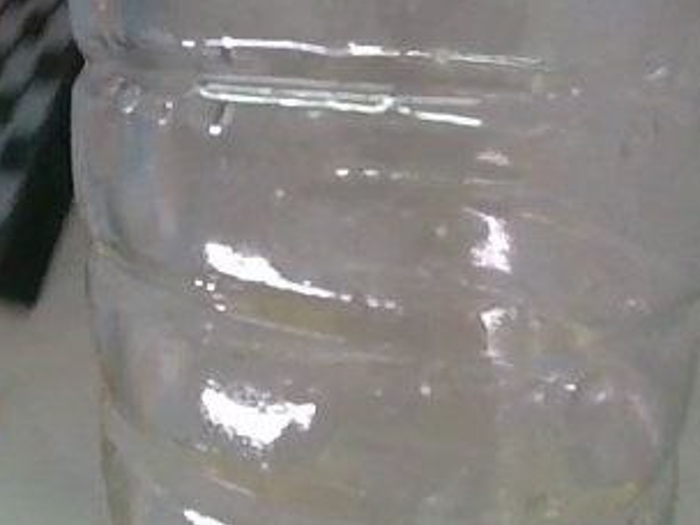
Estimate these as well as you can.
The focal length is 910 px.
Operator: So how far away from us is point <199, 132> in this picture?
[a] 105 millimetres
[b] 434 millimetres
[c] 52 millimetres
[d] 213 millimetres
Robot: a
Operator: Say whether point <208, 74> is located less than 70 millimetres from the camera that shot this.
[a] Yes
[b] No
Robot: b
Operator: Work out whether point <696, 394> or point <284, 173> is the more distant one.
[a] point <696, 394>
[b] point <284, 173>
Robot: a
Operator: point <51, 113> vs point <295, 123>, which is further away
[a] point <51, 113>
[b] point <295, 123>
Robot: a
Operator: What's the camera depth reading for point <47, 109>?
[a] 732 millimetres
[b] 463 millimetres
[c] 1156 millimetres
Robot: a
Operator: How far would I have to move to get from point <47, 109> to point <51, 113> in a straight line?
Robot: 7 millimetres
